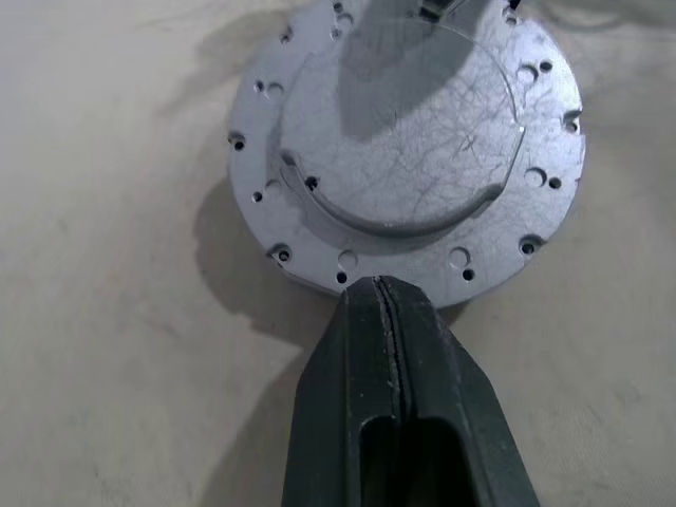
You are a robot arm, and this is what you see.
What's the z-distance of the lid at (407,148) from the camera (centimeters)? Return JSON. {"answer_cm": 10.3}
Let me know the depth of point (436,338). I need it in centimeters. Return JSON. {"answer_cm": 6.8}
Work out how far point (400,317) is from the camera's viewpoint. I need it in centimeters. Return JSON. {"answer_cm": 7.3}
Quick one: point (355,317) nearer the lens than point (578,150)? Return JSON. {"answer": true}
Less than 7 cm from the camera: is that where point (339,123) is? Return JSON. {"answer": false}
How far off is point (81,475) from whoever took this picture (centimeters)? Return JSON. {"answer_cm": 10.3}
